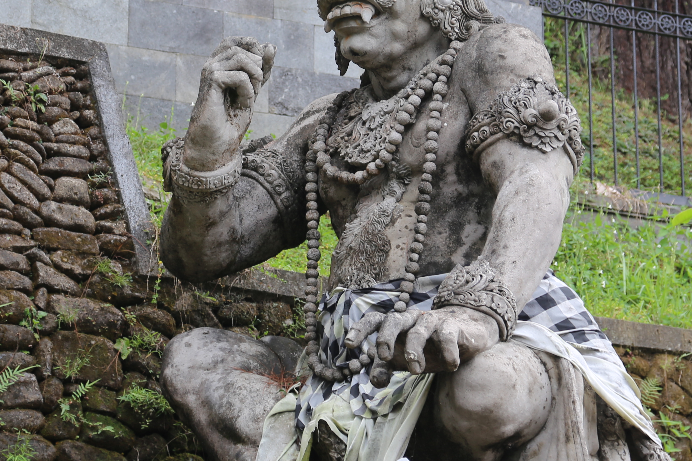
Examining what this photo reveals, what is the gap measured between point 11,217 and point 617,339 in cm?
243

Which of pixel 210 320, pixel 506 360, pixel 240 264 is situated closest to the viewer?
pixel 506 360

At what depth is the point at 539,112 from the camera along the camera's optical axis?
16.3 feet

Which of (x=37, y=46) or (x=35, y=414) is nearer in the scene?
(x=35, y=414)

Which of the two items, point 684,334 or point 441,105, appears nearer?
point 441,105

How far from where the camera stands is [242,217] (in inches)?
213

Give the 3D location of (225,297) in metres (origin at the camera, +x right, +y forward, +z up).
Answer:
(-0.43, 6.56, -0.24)

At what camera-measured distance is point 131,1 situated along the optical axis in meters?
9.19

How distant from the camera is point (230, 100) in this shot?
519cm

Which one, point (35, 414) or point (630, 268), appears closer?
point (35, 414)

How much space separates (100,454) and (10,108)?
1580 millimetres

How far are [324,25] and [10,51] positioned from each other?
6.12 ft

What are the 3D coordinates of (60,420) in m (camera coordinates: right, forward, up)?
(-0.95, 6.11, -0.63)

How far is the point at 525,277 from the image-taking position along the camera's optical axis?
4.71m

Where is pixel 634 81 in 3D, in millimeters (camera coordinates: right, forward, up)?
(1664, 10360, 857)

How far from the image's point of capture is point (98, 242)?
6670 millimetres

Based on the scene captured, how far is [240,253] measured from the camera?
17.9 ft

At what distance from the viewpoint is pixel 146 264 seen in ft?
21.6

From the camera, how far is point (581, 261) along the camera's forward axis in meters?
8.89

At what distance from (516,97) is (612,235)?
4.42 m

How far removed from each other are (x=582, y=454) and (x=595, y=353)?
39 centimetres

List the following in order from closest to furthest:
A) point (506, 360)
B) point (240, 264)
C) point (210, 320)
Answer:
1. point (506, 360)
2. point (240, 264)
3. point (210, 320)

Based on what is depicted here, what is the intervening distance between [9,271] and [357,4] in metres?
1.90
